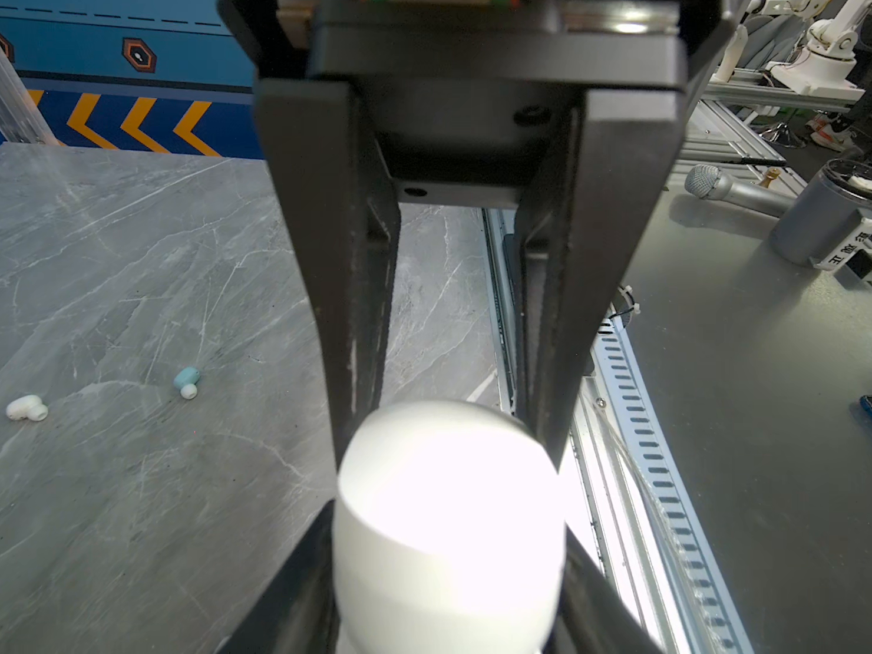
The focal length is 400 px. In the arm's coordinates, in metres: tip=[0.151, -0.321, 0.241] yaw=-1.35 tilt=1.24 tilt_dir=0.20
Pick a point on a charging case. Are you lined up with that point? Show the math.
Charging case: pixel (450, 528)
Where the gripper would land if lowered straight down: (434, 522)
Error right in the image: about 0.001 m
Error up in the image: about -0.010 m
Image right, in the arm's axes = (cos(yaw), sin(yaw)) = (cos(-1.35), sin(-1.35)) = (0.219, -0.976)
Image up, in the arm's axes = (-sin(yaw), cos(yaw)) = (0.976, 0.219)
Move = error right * image right + error up * image up = 0.001 * (0.219, -0.976) + (-0.010) * (0.976, 0.219) = (-0.010, -0.003) m
Goal = tip + move = (0.151, -0.321) + (-0.010, -0.003) = (0.141, -0.324) m
Distance to move = sqrt((-0.010)^2 + (-0.003)^2) = 0.010 m
Lined up (within 0.02 m)? 0.010 < 0.02, so yes
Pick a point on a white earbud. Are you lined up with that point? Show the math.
White earbud: pixel (27, 408)
Where the gripper would land if lowered straight down: (434, 522)
Error right in the image: about -0.318 m
Error up in the image: about 0.138 m
Image right, in the arm's axes = (cos(yaw), sin(yaw)) = (cos(-1.35), sin(-1.35)) = (0.219, -0.976)
Image up, in the arm's axes = (-sin(yaw), cos(yaw)) = (0.976, 0.219)
Move = error right * image right + error up * image up = -0.318 * (0.219, -0.976) + 0.138 * (0.976, 0.219) = (0.065, 0.341) m
Goal = tip + move = (0.151, -0.321) + (0.065, 0.341) = (0.216, 0.020) m
Distance to move = sqrt(0.065^2 + 0.341^2) = 0.347 m
Lined up (within 0.02 m)? 0.347 >= 0.02, so no
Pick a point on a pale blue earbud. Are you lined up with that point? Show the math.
Pale blue earbud: pixel (185, 380)
Where the gripper would land if lowered straight down: (434, 522)
Error right in the image: about -0.204 m
Error up in the image: about 0.166 m
Image right, in the arm's axes = (cos(yaw), sin(yaw)) = (cos(-1.35), sin(-1.35)) = (0.219, -0.976)
Image up, in the arm's axes = (-sin(yaw), cos(yaw)) = (0.976, 0.219)
Move = error right * image right + error up * image up = -0.204 * (0.219, -0.976) + 0.166 * (0.976, 0.219) = (0.117, 0.235) m
Goal = tip + move = (0.151, -0.321) + (0.117, 0.235) = (0.268, -0.086) m
Distance to move = sqrt(0.117^2 + 0.235^2) = 0.263 m
Lined up (within 0.02 m)? 0.263 >= 0.02, so no
